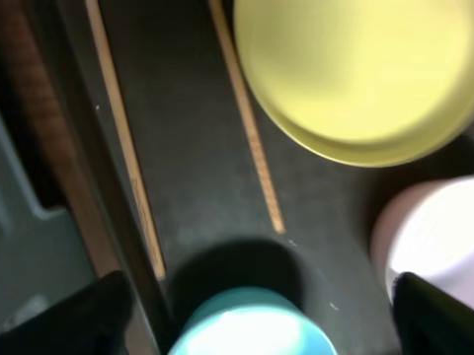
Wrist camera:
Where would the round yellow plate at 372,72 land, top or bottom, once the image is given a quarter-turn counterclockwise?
Top
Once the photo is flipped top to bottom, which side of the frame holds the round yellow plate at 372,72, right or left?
Right
